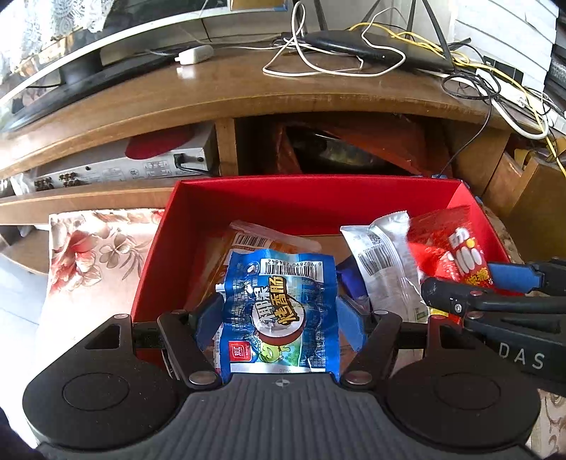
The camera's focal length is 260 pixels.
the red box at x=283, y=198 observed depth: 23.5 centimetres.
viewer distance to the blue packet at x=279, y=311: 13.8 centimetres.
